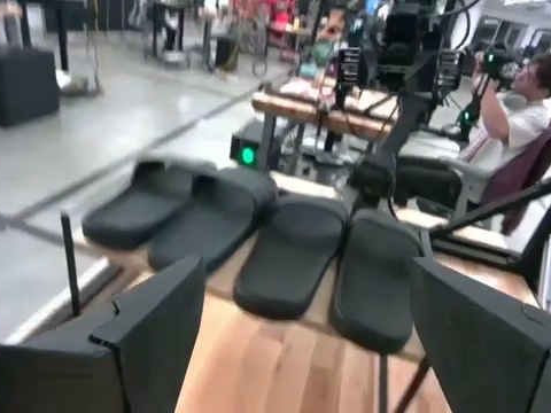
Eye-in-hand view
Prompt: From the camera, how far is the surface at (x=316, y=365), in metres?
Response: Roughly 0.506 metres.

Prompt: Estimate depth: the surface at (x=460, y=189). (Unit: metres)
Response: Roughly 2.098 metres.

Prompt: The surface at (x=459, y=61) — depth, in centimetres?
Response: Roughly 54.4 centimetres.

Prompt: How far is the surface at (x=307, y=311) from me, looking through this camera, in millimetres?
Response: Roughly 378 millimetres.

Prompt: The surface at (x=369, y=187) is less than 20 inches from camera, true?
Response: No.

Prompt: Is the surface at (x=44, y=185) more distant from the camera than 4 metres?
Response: No.

